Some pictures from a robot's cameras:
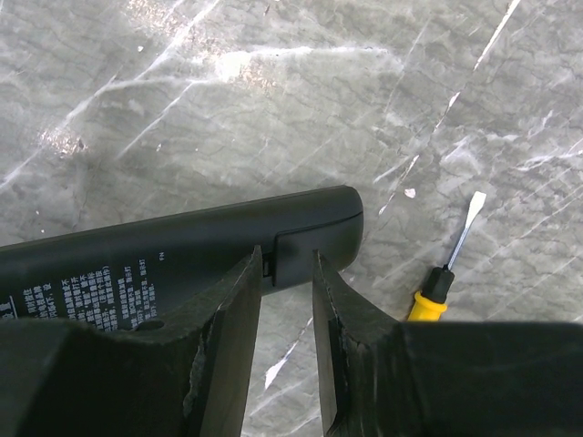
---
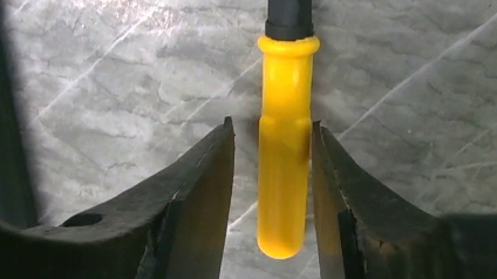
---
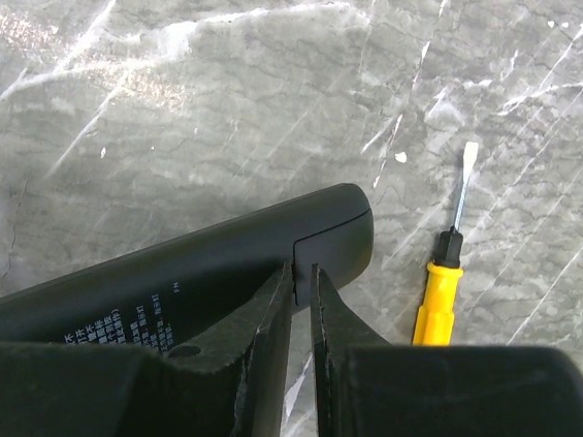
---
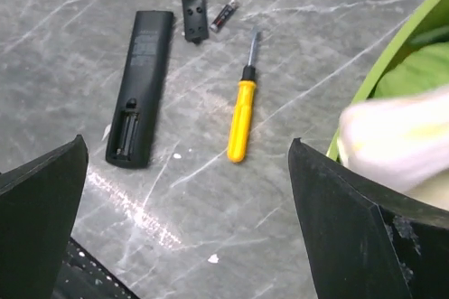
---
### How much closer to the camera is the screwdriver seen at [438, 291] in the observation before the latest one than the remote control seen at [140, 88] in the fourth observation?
0.167 m

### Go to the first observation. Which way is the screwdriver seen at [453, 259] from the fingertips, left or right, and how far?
right: 0.097 m

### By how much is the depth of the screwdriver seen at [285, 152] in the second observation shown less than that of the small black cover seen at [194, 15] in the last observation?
0.268 m

